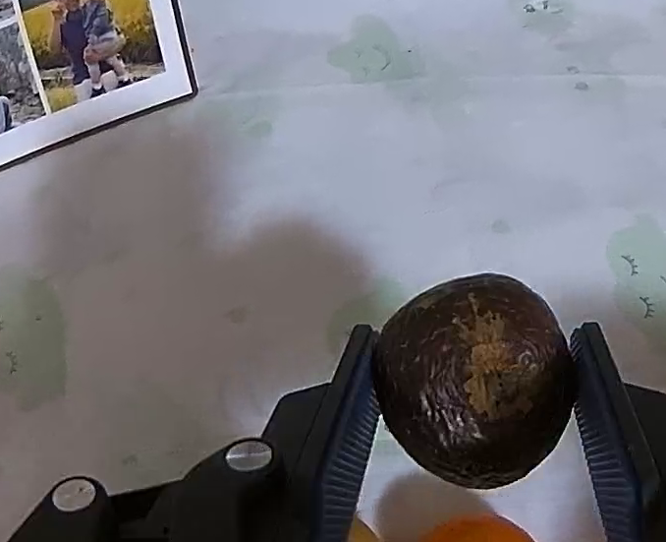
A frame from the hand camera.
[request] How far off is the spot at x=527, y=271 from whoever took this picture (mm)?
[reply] 244
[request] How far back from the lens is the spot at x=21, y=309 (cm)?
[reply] 24.7
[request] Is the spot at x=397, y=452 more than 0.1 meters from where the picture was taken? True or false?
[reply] True
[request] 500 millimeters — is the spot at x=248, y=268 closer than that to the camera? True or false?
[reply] True
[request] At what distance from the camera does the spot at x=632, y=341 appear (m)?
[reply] 0.221
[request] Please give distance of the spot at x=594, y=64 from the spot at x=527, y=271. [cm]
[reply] 15.8
